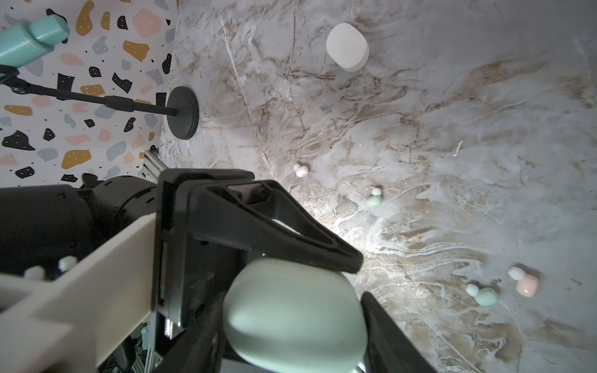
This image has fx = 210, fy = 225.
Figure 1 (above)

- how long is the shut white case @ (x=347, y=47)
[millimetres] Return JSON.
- {"value_mm": 62}
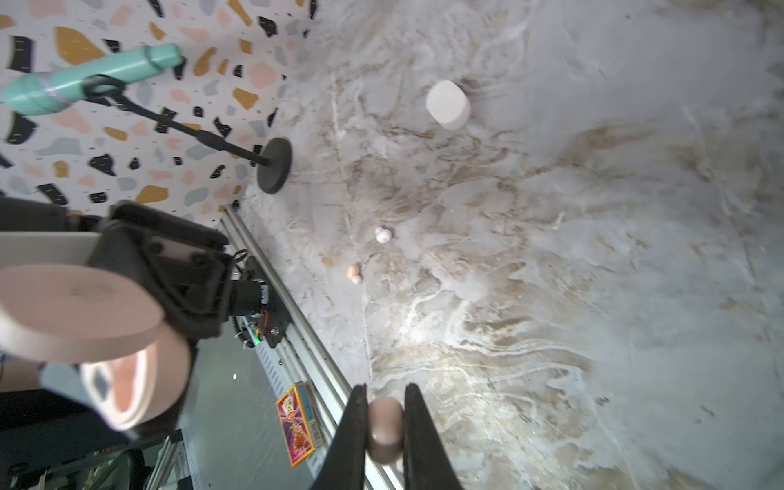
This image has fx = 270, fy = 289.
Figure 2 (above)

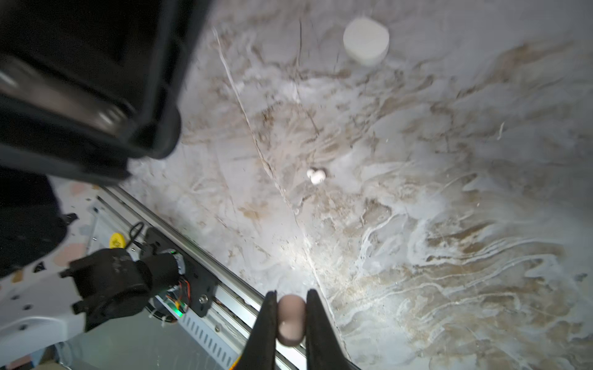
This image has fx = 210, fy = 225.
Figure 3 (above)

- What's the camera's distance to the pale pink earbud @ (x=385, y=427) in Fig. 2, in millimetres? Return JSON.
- {"value_mm": 82}
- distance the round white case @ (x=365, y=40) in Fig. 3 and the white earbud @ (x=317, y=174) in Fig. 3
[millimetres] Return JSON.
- {"value_mm": 168}
